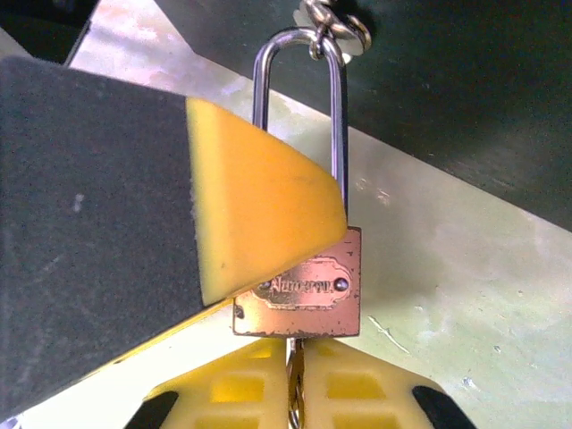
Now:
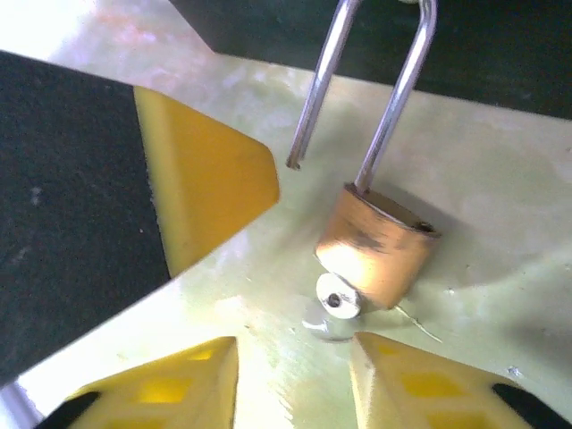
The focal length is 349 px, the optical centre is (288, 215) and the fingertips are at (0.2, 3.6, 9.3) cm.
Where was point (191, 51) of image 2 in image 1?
[191, 54]
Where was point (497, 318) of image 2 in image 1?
[457, 334]
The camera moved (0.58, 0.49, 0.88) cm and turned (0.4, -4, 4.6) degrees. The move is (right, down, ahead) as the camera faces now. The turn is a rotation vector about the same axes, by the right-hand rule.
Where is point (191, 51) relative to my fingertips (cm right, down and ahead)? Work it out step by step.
In image 1: (191, 54)
Lens distortion: small
Corrected for the turn = (191, 54) rotated by (-0.4, 4, -4.6) degrees = (205, 67)
Disparity in y = 67 - 51 = 16 px
Pixels from centre = 67 - 215 = -148 px
Depth = (focal length × move down - pixels from centre × move ahead) / disparity = (349 × 0.49 - (-148) × 0.88) / 16 = (171.01 - (-130.24)) / 16 = 301.25 / 16 = 18.8 cm
Right of the camera = (x - centre x) × depth / focal length = (191 - 288) × 18.8 / 349 = -5.2 cm
Down from the camera = (y - centre y) × depth / focal length = (51 - 215) × 18.8 / 349 = -8.8 cm
From the fingertips = (right, down, depth) - fingertips = (-5.2, -8.8, 18.8) - (0.2, 3.6, 9.3) = (-5.4, -12.4, 9.5) cm
Would closing now pinch that exact spot? no
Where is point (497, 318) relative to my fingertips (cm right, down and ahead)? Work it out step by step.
In image 1: (457, 334)
Lens distortion: small
Corrected for the turn = (457, 334) rotated by (-0.4, 4, -4.6) degrees = (498, 326)
Disparity in y = 326 - 318 = 8 px, too small to triangulate
Depth by eye ≈ 9.8 cm
Right of the camera = (x - centre x) × depth / focal length = (497 - 288) × 9.8 / 349 = 5.9 cm
Down from the camera = (y - centre y) × depth / focal length = (318 - 215) × 9.8 / 349 = 2.9 cm
From the fingertips = (right, down, depth) - fingertips = (5.9, 2.9, 9.8) - (0.2, 3.6, 9.3) = (5.7, -0.7, 0.5) cm
Would closing now pinch that exact spot? no
